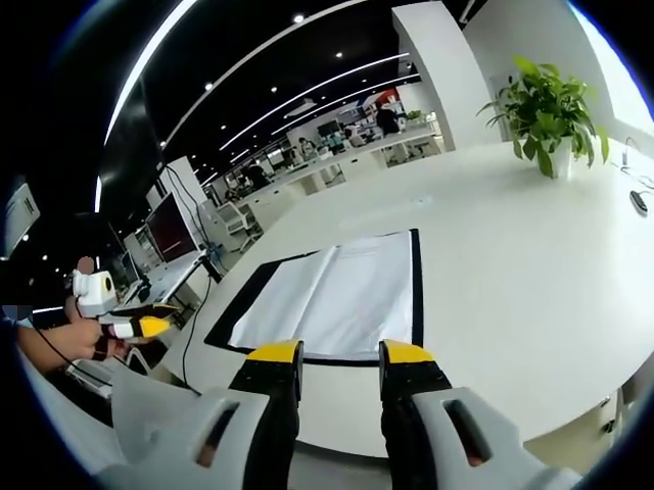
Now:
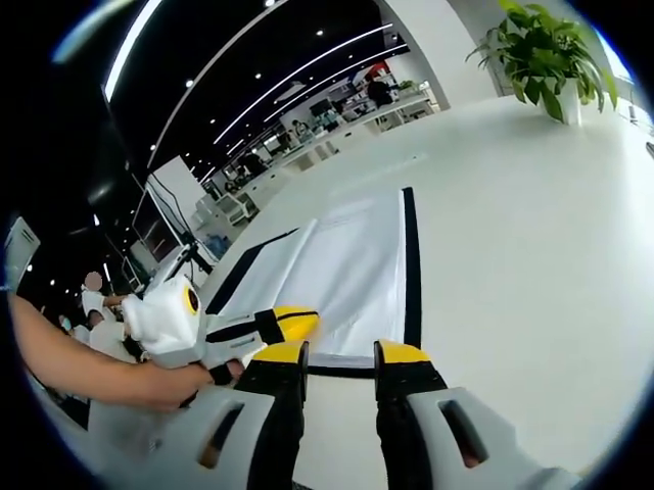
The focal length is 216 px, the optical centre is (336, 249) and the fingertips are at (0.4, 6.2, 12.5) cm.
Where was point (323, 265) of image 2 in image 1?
[345, 289]
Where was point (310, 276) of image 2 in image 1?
[334, 297]
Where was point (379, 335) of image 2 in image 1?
[386, 338]
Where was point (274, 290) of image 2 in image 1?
[300, 306]
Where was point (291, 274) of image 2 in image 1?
[315, 294]
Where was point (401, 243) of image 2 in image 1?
[409, 275]
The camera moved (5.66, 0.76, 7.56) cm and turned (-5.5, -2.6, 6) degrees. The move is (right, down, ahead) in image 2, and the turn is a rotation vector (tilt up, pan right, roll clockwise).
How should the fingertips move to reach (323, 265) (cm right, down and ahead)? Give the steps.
Match in image 1: (345, 289)
Lens distortion: small
Corrected for the turn = (345, 289) rotated by (5.5, 2.6, -6) degrees = (358, 266)
Parallax in x = 358 - 323 = 35 px
Pixels from centre = 358 - 336 = 22 px
Depth = (focal length * move right - pixels from centre * move ahead) / parallax = (216 * 5.66 - 22 * 7.56) / 35 = (1222.56 - 166.32) / 35 = 1056.24 / 35 = 30.2 cm
Right of the camera = (x - centre x) * depth / focal length = (323 - 336) * 30.2 / 216 = -1.8 cm
Down from the camera = (y - centre y) * depth / focal length = (265 - 249) * 30.2 / 216 = 2.2 cm
From the fingertips = (right, down, depth) - fingertips = (-1.8, 2.2, 30.2) - (0.4, 6.2, 12.5) = (-2.2, -4.0, 17.7) cm
Would the fingertips close on that exact spot? no
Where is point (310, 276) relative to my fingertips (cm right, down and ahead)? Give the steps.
Match in image 1: (334, 297)
Lens distortion: small
Corrected for the turn = (334, 297) rotated by (5.5, 2.6, -6) degrees = (348, 275)
Parallax in x = 348 - 310 = 38 px
Pixels from centre = 348 - 336 = 12 px
Depth = (focal length * move right - pixels from centre * move ahead) / parallax = (216 * 5.66 - 12 * 7.56) / 38 = (1222.56 - 90.72) / 38 = 1131.84 / 38 = 29.8 cm
Right of the camera = (x - centre x) * depth / focal length = (310 - 336) * 29.8 / 216 = -3.6 cm
Down from the camera = (y - centre y) * depth / focal length = (276 - 249) * 29.8 / 216 = 3.7 cm
From the fingertips = (right, down, depth) - fingertips = (-3.6, 3.7, 29.8) - (0.4, 6.2, 12.5) = (-4.0, -2.5, 17.3) cm
Would the fingertips close on that exact spot? no
